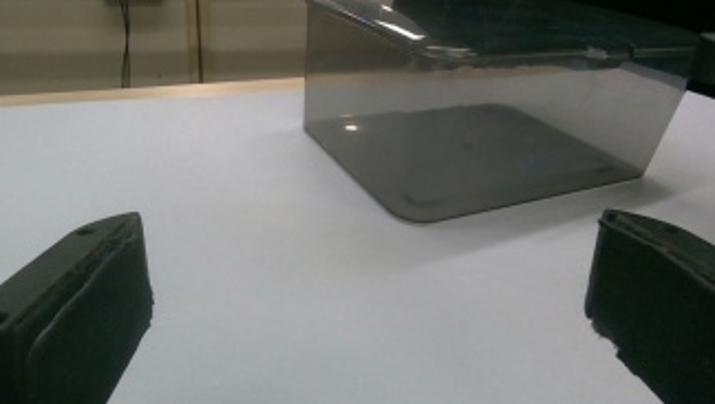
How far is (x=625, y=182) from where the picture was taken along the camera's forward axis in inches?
14.41

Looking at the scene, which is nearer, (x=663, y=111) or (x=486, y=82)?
(x=486, y=82)

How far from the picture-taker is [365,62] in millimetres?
282

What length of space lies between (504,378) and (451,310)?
0.040m

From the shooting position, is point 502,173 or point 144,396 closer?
point 144,396

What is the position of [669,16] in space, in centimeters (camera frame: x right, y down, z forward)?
(74.3, -44.3, 119.6)

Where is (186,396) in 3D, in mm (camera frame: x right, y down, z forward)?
(-62, 71, 169)

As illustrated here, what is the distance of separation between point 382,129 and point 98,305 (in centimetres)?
22.3

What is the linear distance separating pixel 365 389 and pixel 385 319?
0.039 meters

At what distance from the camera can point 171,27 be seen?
137.3 centimetres

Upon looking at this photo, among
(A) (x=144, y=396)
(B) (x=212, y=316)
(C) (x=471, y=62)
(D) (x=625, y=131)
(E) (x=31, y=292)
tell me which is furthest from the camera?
(D) (x=625, y=131)

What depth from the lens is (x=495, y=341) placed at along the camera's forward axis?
0.213 m

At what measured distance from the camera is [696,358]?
2.95 inches

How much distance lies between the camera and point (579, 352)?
0.214m

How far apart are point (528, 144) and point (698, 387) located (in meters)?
0.228

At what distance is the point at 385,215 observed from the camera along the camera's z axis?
11.34 inches

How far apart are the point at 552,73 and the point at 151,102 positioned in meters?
0.309

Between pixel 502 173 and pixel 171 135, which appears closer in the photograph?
pixel 502 173

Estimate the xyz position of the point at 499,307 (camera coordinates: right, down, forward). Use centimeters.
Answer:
(6.7, 5.0, 23.2)

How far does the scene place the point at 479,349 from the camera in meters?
0.208

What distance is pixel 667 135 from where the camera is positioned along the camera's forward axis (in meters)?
0.464

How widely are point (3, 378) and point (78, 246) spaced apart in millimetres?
25

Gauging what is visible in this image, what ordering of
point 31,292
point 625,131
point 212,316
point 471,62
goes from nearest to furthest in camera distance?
point 31,292 → point 212,316 → point 471,62 → point 625,131
